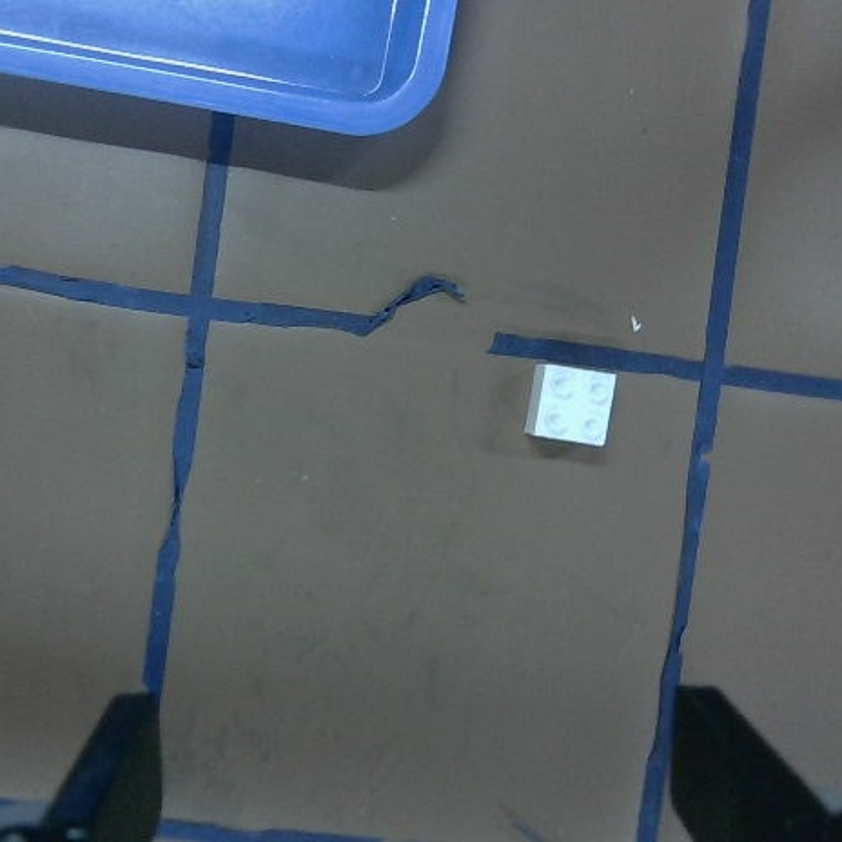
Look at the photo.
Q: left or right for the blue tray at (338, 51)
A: left
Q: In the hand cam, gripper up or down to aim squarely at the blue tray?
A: up
